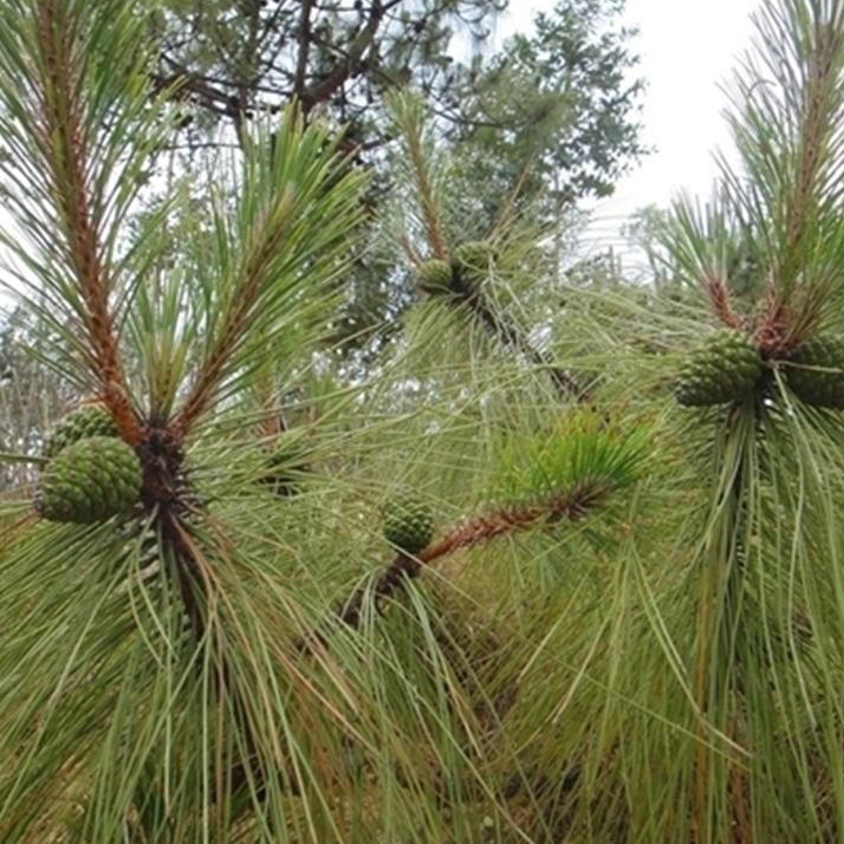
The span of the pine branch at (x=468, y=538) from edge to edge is 2 cm.
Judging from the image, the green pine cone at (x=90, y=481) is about 7 cm long.
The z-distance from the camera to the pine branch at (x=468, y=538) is 130 cm.
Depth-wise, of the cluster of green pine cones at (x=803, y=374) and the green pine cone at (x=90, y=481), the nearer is the green pine cone.
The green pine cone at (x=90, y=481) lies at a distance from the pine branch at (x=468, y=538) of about 35 cm.
